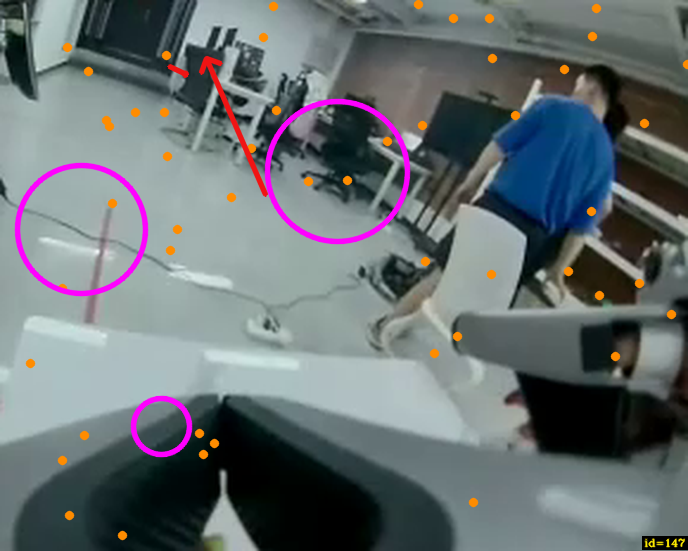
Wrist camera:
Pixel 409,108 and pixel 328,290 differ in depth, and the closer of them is pixel 328,290.
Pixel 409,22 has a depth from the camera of 490 cm.
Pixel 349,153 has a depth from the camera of 428 cm.
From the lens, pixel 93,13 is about 342 cm away.
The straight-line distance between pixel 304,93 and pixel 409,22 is 292 cm.
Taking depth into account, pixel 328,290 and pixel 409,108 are 391 cm apart.
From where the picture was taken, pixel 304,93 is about 336 cm away.
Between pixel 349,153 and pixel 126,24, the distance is 381 cm.
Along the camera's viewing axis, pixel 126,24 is 375 cm out.
